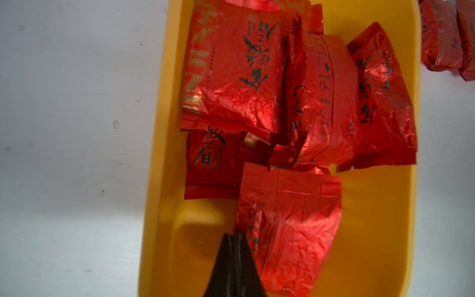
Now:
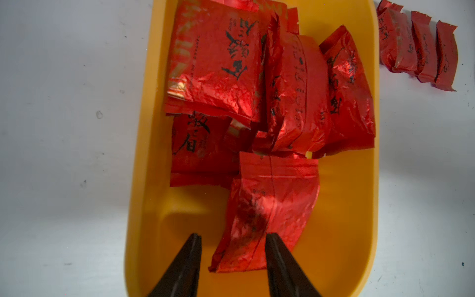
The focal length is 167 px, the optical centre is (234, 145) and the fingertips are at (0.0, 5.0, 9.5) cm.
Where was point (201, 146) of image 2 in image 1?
[216, 159]
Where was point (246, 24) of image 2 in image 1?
[266, 27]
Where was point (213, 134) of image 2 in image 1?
[229, 146]
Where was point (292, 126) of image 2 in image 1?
[316, 141]
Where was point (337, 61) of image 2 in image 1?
[369, 64]
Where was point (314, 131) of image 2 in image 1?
[342, 144]
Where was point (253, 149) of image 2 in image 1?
[271, 163]
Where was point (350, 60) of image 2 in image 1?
[385, 61]
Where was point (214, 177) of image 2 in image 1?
[229, 190]
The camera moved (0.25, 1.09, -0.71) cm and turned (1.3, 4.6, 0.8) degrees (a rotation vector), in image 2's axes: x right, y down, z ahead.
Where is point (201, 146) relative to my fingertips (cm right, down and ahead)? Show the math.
Match in image 1: (216, 159)
Lens distortion: small
With the camera's turn undone = (216, 159) rotated by (-1.3, -4.6, -0.8) degrees = (202, 163)
Parallax in y = 163 - 146 = 17 px
Pixels from centre = 163 - 145 = 18 px
Depth = (focal length * move down - pixels from centre * move ahead) / parallax = (167 * 1.09 - 18 * (-0.71)) / 17 = (182.03 - (-12.78)) / 17 = 194.81 / 17 = 11.5 cm
Right of the camera = (x - centre x) * depth / focal length = (201 - 234) * 11.5 / 167 = -2.3 cm
Down from the camera = (y - centre y) * depth / focal length = (146 - 145) * 11.5 / 167 = 0.1 cm
Offset = (right, down, depth) - fingertips = (-2.3, 0.1, 11.5) - (0.0, 5.0, 9.5) = (-2.3, -4.9, 2.0) cm
Between the fingers? no
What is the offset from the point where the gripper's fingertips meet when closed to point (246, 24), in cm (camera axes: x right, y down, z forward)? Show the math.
Match in image 1: (266, 27)
Lens distortion: small, but non-square pixels can throw off triangulation
Depth ≈ 11.9 cm
Right of the camera ≈ 0.9 cm
Down from the camera ≈ -8.1 cm
Offset = (right, down, depth) - fingertips = (0.9, -8.1, 11.9) - (0.0, 5.0, 9.5) = (0.9, -13.1, 2.4) cm
Between the fingers? no
